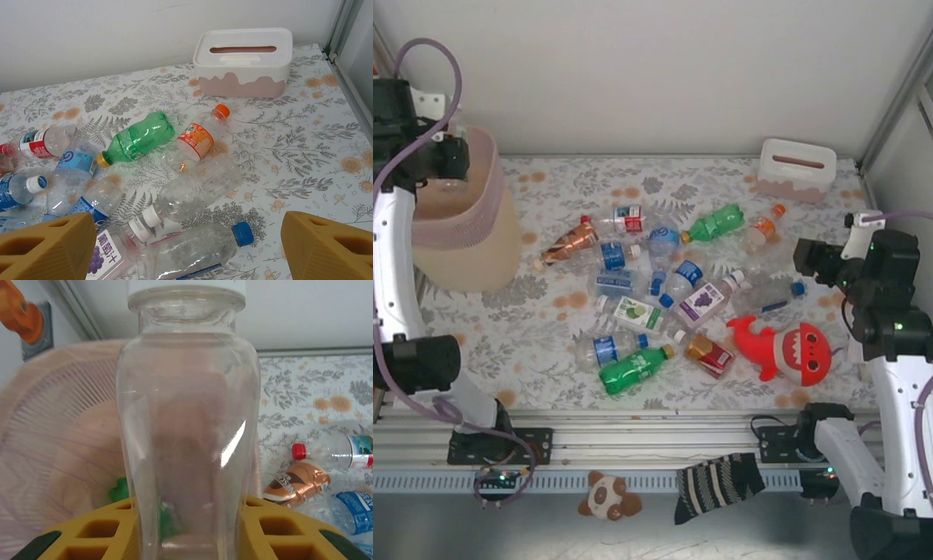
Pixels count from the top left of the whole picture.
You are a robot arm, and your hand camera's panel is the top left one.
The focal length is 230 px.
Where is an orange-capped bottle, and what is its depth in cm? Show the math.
Location: (198, 137)
Opposite edges: (170, 167), (227, 107)
Span in pixels = sqrt((227 - 170)^2 + (167 - 107)^2) = 83 px
Real span ≈ 15.6 cm
Distance = focal length * real span / span in pixels = 230 * 15.6 / 83 = 43.2 cm
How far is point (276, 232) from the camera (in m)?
0.34
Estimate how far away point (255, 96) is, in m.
0.48
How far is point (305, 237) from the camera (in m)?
0.08
